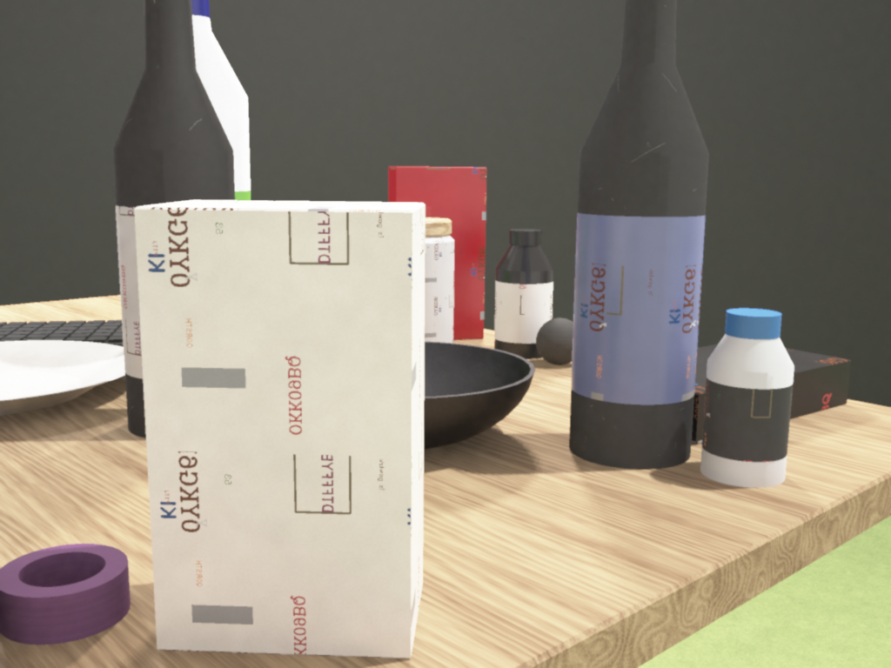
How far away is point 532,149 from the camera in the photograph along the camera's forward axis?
322.5 centimetres

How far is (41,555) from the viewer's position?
1.222ft

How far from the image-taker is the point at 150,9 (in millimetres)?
568

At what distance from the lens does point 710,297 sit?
3.53 metres

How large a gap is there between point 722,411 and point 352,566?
0.892 ft

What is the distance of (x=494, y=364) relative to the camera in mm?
657

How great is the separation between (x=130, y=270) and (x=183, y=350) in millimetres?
289

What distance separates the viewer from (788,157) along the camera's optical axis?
11.529 ft

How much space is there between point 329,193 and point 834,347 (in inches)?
85.04

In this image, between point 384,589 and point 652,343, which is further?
point 652,343

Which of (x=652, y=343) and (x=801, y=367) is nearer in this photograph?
(x=652, y=343)

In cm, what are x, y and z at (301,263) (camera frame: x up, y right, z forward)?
(2.4, -4.9, 30.8)

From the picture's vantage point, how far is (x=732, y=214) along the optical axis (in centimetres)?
349.0

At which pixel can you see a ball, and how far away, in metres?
[556, 341], 0.807 metres

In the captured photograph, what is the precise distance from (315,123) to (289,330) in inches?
110.50

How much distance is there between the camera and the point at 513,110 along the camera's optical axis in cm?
318.2

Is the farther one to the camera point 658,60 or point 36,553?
point 658,60

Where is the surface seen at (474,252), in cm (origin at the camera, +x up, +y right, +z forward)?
(8.3, 3.0, 93.1)
